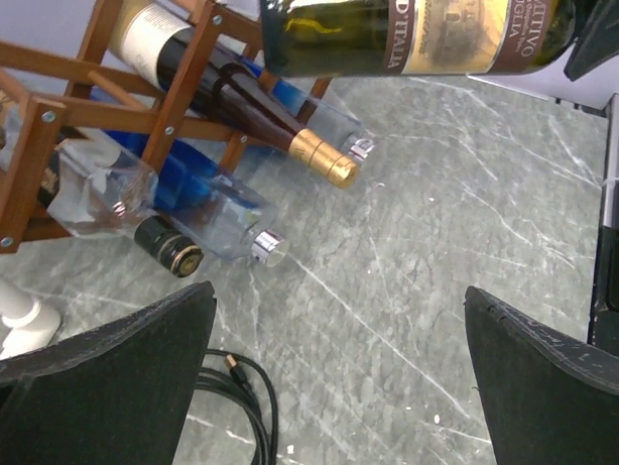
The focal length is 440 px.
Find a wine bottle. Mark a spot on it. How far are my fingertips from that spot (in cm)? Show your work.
Where the fingertips would meet: at (337, 296), depth: about 14.9 cm
Wine bottle: at (343, 37), depth: about 25.2 cm
Ahead = object depth - fingertip depth = 25.2 - 14.9 = 10.3 cm
Right of the fingertips: about -0.1 cm
Down from the fingertips: about -13.8 cm
Total distance = sqrt(ahead^2 + right^2 + down^2) = sqrt(10.3^2 + (-0.1)^2 + (-13.8)^2) = 17.2 cm
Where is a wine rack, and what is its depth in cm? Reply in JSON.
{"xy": [19, 222], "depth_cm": 32.4}
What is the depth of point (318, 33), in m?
0.25
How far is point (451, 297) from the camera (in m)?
0.49
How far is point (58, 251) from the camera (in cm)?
49.4
